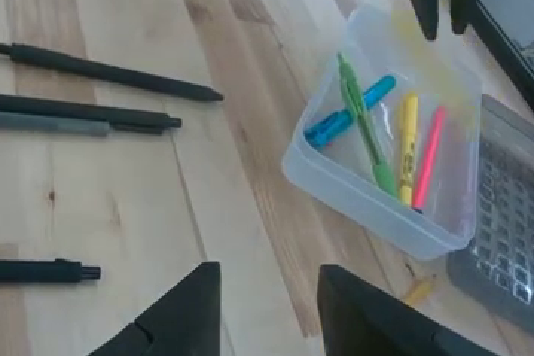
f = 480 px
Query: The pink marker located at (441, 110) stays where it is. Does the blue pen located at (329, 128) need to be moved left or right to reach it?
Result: right
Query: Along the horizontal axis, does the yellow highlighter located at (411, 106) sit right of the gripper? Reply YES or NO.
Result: YES
